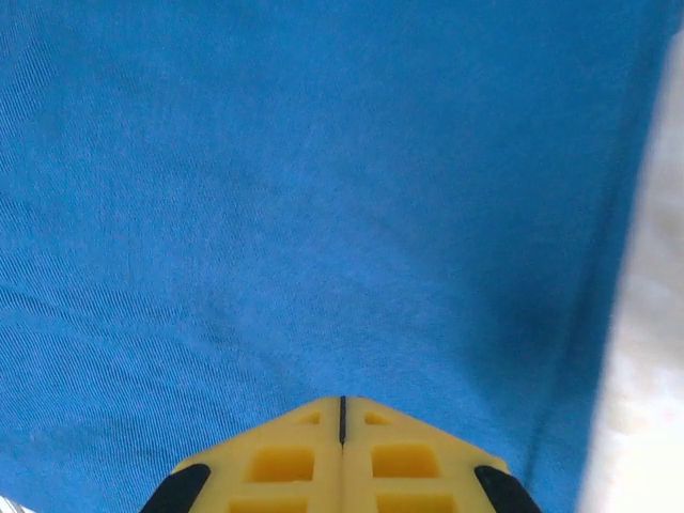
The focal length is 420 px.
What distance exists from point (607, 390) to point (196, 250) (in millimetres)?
150

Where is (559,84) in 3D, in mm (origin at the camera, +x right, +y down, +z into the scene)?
(63, -51, 120)

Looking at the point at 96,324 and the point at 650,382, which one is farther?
the point at 96,324

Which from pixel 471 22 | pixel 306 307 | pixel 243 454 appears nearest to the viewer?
pixel 243 454

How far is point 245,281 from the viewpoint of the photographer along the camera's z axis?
0.160 meters

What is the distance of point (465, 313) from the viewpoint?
0.454ft

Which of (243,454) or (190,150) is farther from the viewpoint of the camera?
(190,150)

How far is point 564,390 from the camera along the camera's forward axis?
5.23 inches

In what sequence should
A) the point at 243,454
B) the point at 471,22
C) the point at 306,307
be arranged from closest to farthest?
the point at 243,454 → the point at 471,22 → the point at 306,307

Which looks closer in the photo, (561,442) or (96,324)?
(561,442)

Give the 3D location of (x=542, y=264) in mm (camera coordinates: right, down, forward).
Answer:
(62, 1, 130)

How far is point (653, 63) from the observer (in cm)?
11.4

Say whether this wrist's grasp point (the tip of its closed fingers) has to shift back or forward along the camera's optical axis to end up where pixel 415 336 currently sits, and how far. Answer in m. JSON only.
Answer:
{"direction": "forward", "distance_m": 0.051}

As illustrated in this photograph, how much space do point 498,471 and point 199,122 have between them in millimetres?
145

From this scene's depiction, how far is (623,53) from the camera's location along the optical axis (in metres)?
0.115

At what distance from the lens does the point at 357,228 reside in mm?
145

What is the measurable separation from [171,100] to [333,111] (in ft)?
0.206

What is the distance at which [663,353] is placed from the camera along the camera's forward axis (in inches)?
4.86

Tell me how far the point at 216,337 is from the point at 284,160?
0.241ft

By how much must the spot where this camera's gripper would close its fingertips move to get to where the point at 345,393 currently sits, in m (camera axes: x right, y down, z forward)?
(0.001, 0.014, 0.063)

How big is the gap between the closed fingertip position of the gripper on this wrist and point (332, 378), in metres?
0.065

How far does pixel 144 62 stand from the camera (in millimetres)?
153

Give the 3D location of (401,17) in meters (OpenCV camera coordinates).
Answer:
(0.018, -0.075, 0.129)

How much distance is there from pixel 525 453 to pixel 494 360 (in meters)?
0.033

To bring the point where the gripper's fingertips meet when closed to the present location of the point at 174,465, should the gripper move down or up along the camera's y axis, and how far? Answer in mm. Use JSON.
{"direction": "down", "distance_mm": 50}

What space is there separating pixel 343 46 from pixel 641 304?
0.122 m

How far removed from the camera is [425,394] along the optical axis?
0.484 ft
